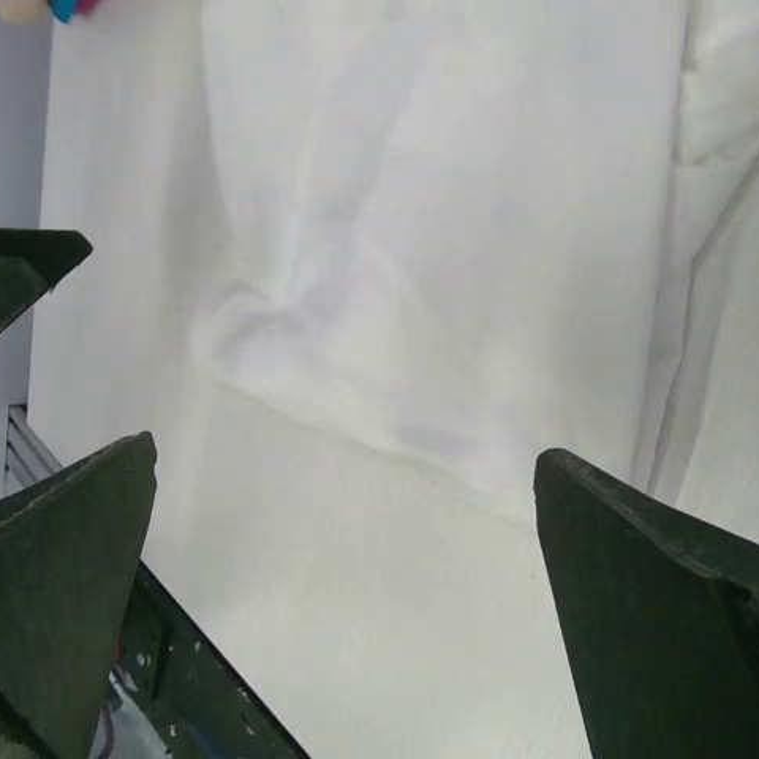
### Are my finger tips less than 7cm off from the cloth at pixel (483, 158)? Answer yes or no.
no

